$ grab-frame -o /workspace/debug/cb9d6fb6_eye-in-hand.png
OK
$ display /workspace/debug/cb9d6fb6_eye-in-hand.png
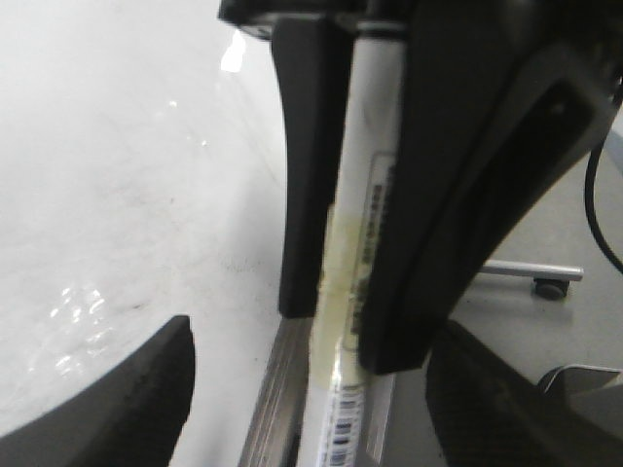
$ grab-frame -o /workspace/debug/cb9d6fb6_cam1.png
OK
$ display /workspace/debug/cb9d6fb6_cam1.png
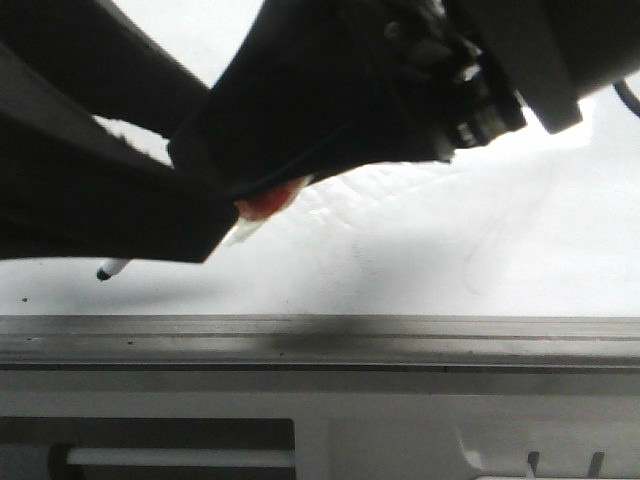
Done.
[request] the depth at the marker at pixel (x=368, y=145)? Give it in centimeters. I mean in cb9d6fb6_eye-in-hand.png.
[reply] 10.1
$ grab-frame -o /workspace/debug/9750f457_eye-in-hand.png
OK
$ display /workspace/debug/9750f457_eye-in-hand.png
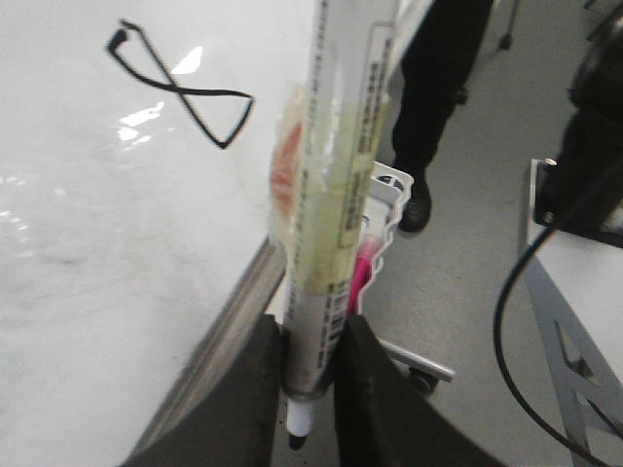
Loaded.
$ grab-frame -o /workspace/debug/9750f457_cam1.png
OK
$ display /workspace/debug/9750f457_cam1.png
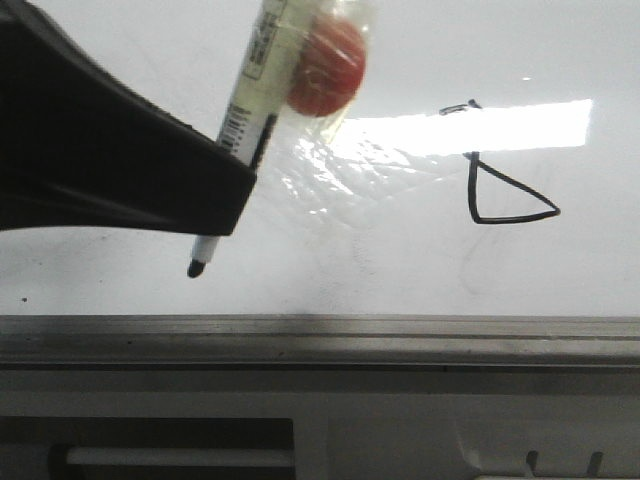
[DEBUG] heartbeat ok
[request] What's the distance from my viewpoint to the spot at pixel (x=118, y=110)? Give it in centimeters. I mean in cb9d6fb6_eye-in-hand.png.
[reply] 22.4
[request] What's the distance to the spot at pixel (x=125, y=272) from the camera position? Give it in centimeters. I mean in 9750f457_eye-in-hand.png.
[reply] 19.3
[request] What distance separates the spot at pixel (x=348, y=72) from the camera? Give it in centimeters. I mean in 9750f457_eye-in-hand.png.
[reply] 8.1
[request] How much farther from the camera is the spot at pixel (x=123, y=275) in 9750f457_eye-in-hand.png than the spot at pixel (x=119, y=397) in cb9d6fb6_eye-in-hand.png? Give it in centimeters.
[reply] 11.6
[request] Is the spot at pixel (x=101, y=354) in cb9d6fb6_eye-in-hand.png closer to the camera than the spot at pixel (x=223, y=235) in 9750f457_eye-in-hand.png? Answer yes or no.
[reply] Yes.
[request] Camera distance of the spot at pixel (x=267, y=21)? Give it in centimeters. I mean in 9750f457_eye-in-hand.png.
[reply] 28.7
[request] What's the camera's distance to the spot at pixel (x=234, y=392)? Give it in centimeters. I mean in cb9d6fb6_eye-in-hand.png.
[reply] 21.0
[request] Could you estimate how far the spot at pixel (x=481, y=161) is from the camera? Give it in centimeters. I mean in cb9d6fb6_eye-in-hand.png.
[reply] 8.9
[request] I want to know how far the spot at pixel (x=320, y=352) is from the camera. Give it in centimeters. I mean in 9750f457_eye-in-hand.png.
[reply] 11.3
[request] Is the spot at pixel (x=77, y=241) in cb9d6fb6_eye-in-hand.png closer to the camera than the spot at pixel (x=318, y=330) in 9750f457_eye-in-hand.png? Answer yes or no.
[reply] No.
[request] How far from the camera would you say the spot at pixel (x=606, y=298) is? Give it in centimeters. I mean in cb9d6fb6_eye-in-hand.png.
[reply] 107.7
